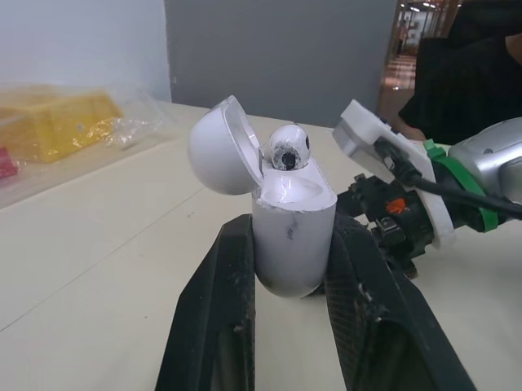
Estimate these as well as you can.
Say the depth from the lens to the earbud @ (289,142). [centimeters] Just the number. 8.1
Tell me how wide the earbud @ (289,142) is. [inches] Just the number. 0.4
